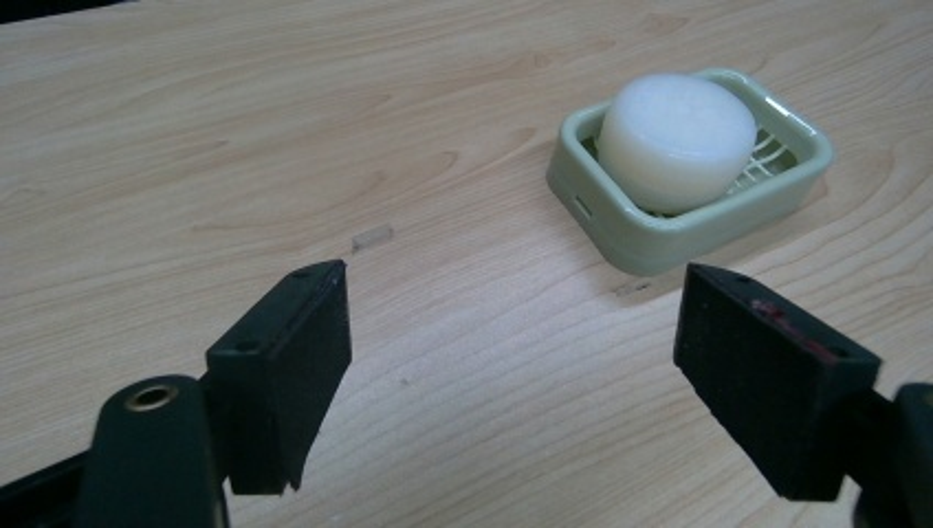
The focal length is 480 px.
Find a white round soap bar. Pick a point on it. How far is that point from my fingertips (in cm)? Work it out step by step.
Where the fingertips would meet: at (507, 296), depth ≈ 11.4 cm
White round soap bar: at (678, 126), depth ≈ 20.5 cm
Forward = object depth - fingertip depth = 20.5 - 11.4 = 9.1 cm
Right of the fingertips ≈ 8.2 cm
Down from the fingertips ≈ -6.7 cm
Total distance = √(forward² + right² + down²) = √(9.1² + 8.2² + (-6.7)²) = 14.0 cm
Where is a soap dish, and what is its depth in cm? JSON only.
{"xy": [645, 243], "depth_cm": 20.8}
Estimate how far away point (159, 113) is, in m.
0.281
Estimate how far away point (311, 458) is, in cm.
17.9
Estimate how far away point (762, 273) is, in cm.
22.9
